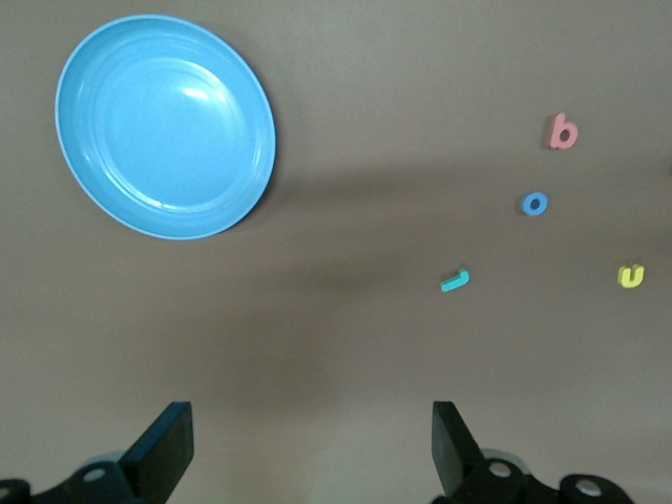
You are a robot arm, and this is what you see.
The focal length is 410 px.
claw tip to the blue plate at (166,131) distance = 325 mm
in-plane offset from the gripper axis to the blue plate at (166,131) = left 155 mm / up 161 mm
